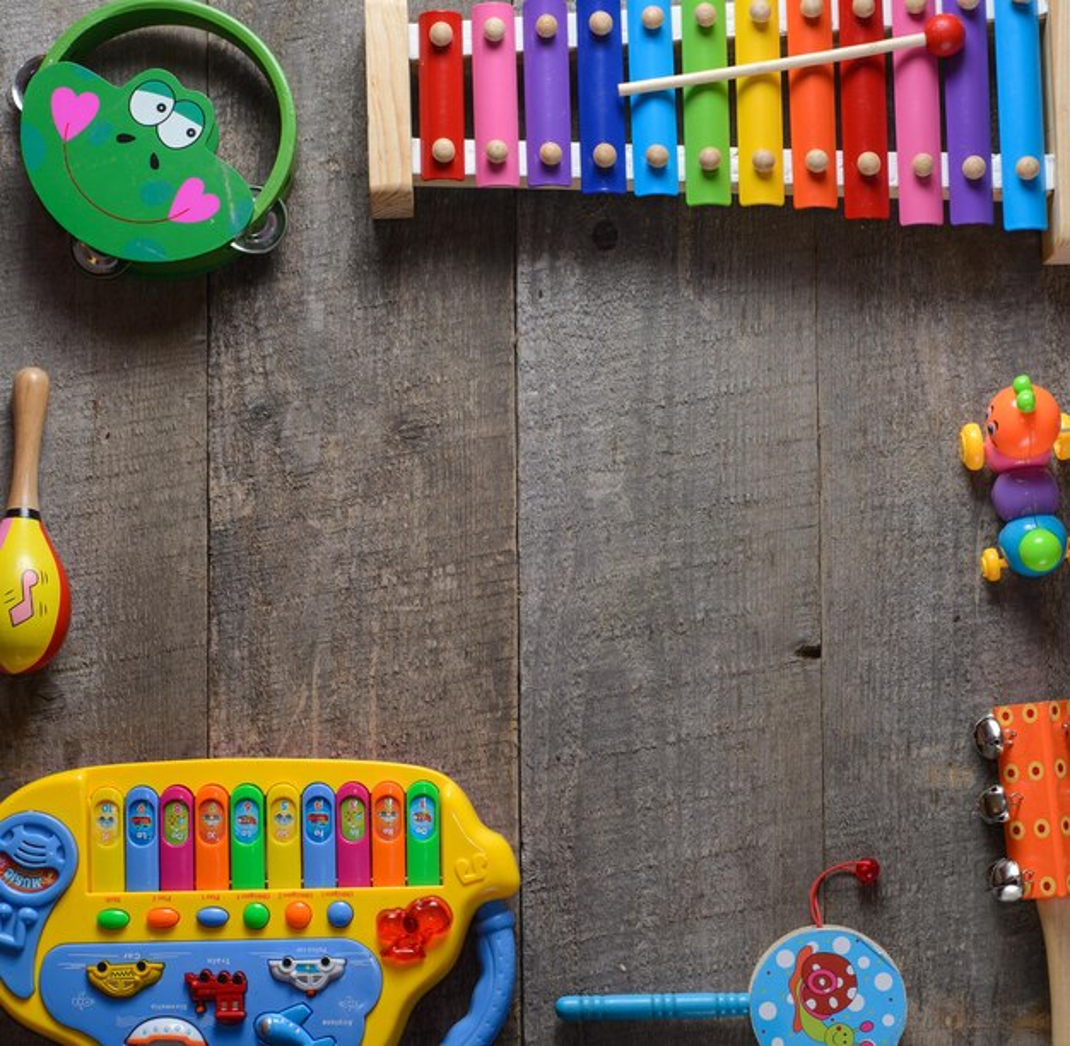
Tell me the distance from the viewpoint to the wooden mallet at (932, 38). Close to 1.30 meters.
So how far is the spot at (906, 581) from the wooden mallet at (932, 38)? Roughly 0.30 meters in a straight line.
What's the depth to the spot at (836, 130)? Close to 1.33 meters.
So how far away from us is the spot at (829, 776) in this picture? 1.32 meters from the camera.
